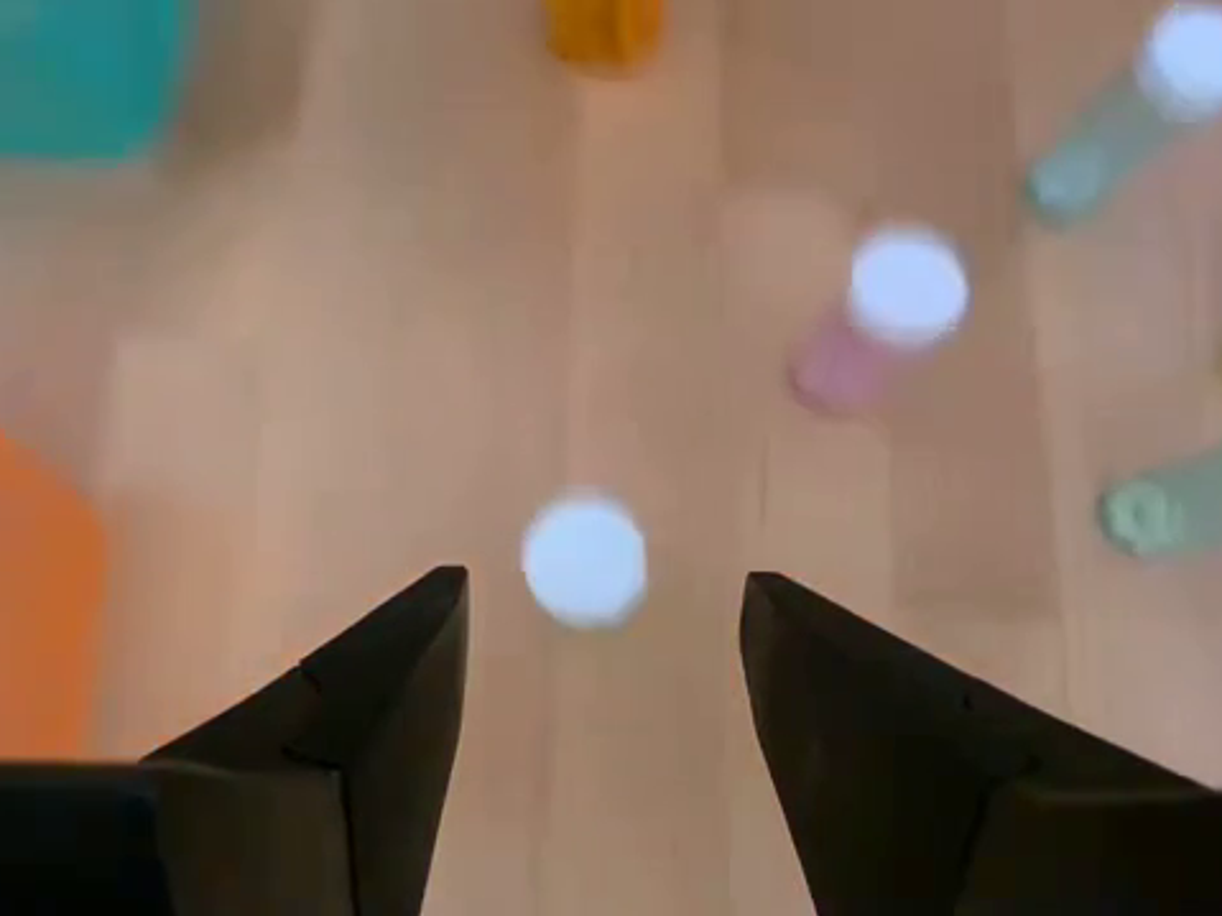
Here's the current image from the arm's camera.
With 12 o'clock as straight ahead, which is closer to the direction of the bottle near 1192,75 for a viewer in front of the camera looking back at it: 3 o'clock or 9 o'clock?
9 o'clock
Working rightmost-first in the camera view, which should be grasped before the other, the white cap near 909,281 or the bottle near 1192,75?
the bottle
Would cropping away the right half of the photo leave the white cap near 909,281 in it?
no
Scanning this photo from top to bottom, which of the white cap near 909,281 or the bottle near 1192,75 do you reach last?
the white cap
